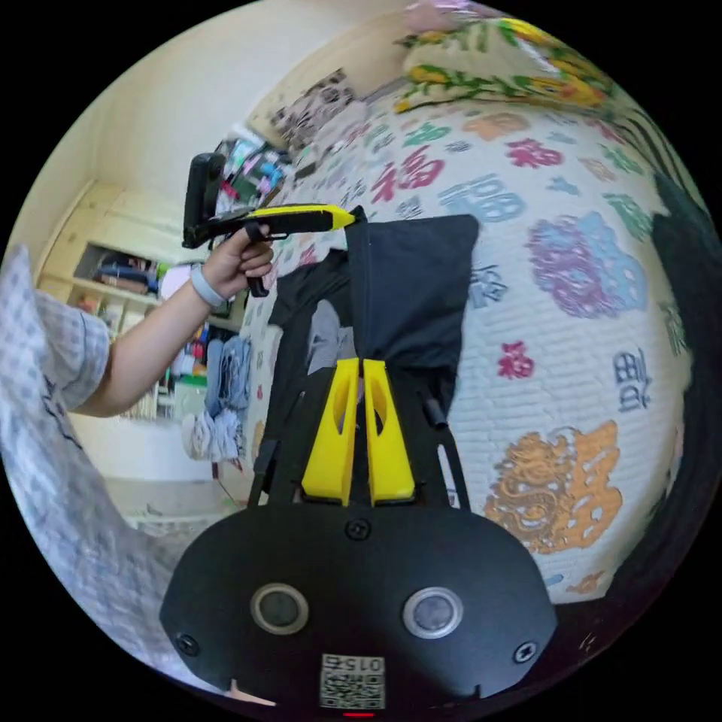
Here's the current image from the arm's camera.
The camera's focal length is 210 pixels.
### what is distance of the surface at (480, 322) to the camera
271 millimeters

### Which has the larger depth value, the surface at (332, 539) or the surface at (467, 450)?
The surface at (467, 450)

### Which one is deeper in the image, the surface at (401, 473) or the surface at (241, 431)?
The surface at (241, 431)

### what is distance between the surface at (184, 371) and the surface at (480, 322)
2884 millimeters

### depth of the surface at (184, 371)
2000 millimeters

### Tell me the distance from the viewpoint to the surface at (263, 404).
644 millimeters

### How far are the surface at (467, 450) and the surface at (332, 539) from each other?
268 millimeters

